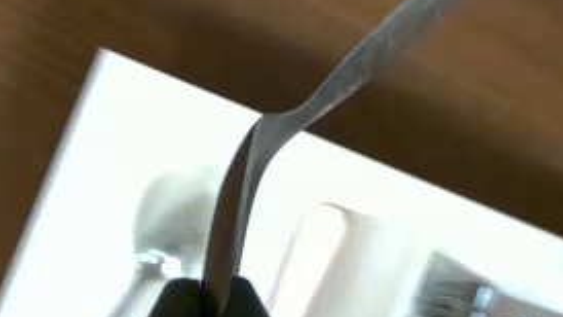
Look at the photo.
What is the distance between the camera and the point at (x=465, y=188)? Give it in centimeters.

Depth: 38.9 cm.

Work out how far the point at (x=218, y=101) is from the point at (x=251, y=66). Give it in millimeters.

~58 mm

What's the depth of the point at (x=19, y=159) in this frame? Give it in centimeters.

About 30.8 cm from the camera.

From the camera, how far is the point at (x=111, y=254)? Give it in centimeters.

Roughly 32.9 cm from the viewpoint.

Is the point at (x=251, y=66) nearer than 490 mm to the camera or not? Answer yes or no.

Yes

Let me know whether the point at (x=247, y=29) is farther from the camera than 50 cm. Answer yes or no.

No

